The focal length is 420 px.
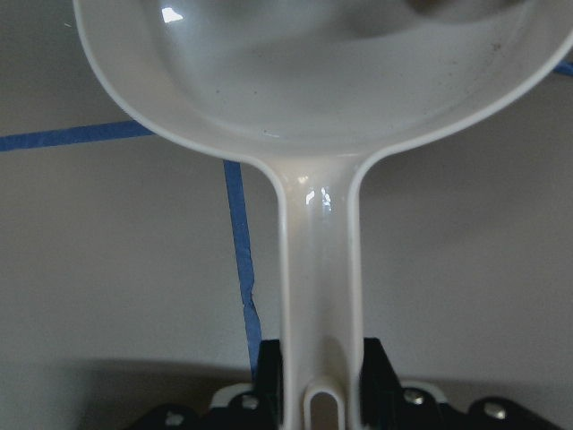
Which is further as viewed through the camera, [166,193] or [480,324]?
[166,193]

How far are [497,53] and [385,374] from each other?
16.2 centimetres

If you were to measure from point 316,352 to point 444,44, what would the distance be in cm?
16.2

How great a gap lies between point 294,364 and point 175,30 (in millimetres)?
183

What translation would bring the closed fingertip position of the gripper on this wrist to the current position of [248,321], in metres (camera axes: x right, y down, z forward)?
(-0.037, 0.009, 0.100)

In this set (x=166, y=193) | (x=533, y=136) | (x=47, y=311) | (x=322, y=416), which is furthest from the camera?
(x=47, y=311)

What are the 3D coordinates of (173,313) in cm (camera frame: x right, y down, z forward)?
(-7.5, 6.4, 27.1)

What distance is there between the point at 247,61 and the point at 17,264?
214 millimetres

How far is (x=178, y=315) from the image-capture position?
270 mm

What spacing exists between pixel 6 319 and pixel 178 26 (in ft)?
0.80

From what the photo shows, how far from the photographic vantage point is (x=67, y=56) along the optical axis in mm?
252

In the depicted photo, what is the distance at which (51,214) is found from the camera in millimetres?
276

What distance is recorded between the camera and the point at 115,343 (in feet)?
0.93

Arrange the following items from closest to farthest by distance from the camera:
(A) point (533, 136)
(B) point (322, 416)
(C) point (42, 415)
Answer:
(B) point (322, 416)
(A) point (533, 136)
(C) point (42, 415)

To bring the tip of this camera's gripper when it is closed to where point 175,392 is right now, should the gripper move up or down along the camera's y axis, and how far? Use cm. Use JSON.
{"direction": "down", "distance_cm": 6.3}

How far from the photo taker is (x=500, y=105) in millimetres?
160

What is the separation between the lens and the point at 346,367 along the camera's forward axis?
5.61 inches

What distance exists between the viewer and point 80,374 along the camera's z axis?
0.30 meters

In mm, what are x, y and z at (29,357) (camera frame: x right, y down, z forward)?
(-190, 105, 304)

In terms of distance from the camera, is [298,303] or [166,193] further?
[166,193]

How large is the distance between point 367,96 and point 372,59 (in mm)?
19

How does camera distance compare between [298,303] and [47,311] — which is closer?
[298,303]

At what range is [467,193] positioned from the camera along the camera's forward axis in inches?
8.64

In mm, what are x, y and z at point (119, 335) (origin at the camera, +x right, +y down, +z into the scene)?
(-115, 82, 283)

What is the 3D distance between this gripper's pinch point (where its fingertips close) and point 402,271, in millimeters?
95

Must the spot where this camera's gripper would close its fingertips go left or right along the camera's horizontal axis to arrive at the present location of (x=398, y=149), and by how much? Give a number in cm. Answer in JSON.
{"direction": "right", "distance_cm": 3.0}

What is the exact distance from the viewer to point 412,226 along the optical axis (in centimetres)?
22.9
